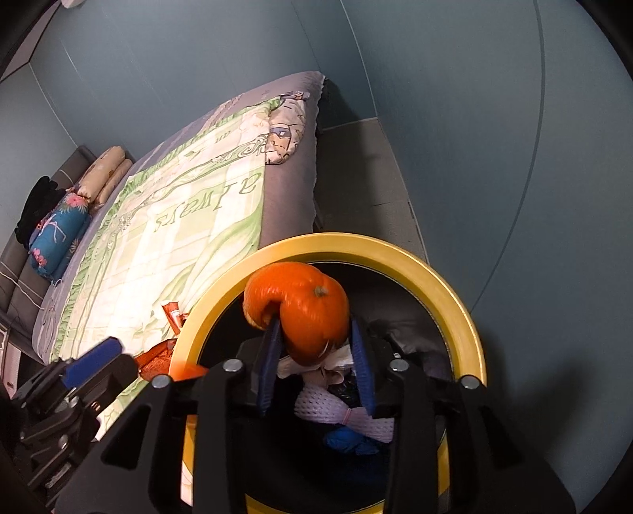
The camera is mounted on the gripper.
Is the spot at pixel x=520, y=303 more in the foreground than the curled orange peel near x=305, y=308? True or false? False
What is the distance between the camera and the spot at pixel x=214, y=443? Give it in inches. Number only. 1.7
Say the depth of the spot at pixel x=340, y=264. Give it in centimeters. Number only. 22.4
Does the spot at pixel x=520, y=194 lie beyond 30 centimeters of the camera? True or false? False
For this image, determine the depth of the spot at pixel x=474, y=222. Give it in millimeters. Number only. 308
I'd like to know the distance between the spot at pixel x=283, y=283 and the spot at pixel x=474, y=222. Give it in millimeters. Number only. 327
